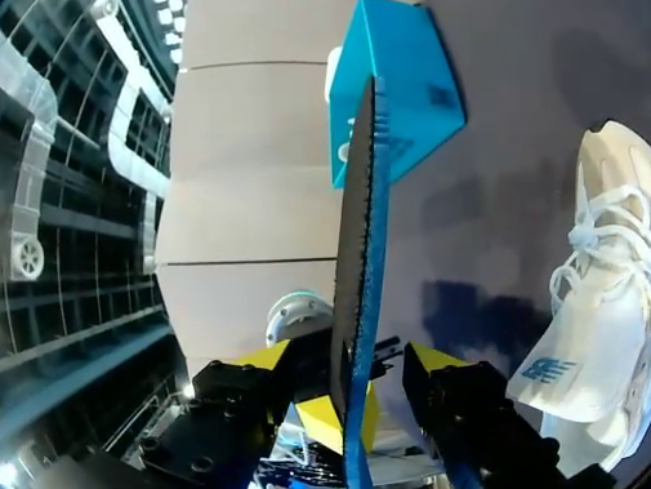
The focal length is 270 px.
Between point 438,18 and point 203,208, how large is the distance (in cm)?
162.8

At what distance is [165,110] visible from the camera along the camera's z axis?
525.2cm

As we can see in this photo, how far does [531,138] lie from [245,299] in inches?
65.03

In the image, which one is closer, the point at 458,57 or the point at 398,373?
the point at 458,57

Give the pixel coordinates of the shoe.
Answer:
(623, 275)

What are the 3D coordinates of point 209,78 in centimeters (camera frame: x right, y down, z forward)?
(-86.0, -117.7, 155.3)

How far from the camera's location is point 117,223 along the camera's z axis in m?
4.704

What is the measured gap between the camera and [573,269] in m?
0.112

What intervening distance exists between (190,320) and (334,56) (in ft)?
6.414

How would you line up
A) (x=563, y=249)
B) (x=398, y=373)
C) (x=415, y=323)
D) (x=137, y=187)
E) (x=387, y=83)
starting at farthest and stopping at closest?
(x=137, y=187) → (x=398, y=373) → (x=415, y=323) → (x=387, y=83) → (x=563, y=249)

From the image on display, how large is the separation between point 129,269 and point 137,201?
159.7 centimetres

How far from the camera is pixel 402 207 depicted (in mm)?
590

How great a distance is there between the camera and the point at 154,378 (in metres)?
5.560

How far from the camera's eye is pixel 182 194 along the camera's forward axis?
64.05 inches

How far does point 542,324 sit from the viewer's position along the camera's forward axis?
21.7 centimetres

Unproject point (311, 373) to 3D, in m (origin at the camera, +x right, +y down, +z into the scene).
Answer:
(-0.013, 0.104, 0.201)

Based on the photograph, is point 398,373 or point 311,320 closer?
point 311,320

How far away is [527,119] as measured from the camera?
21.9cm
